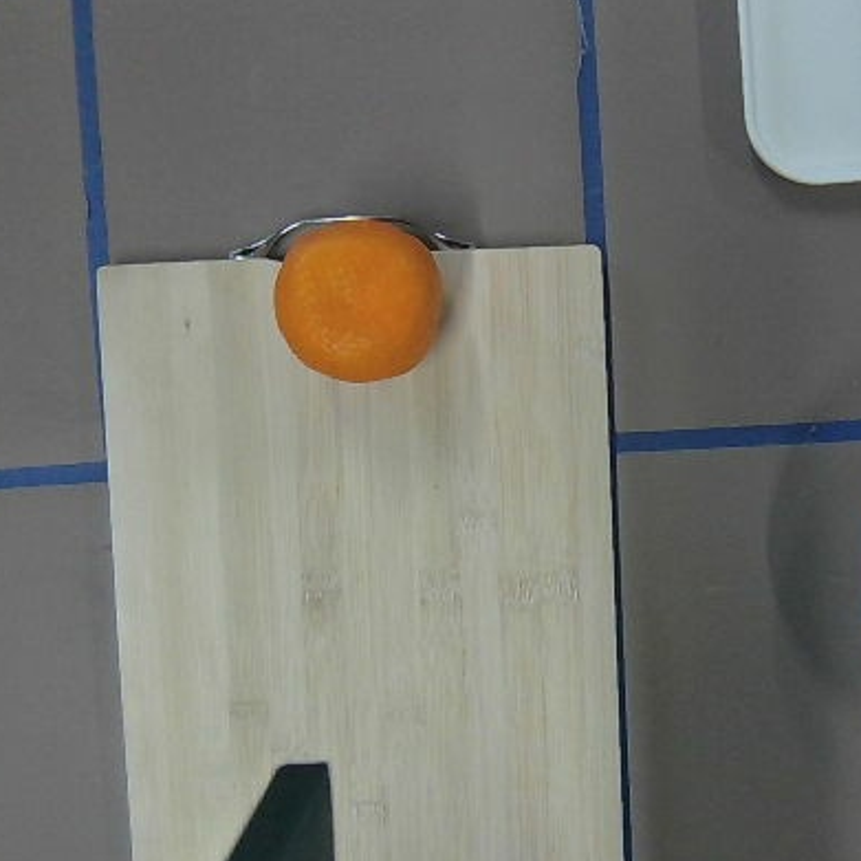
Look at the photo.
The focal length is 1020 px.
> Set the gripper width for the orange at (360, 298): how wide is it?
I'd put it at 7.1 cm.
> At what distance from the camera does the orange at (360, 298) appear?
It's roughly 43.2 cm from the lens.
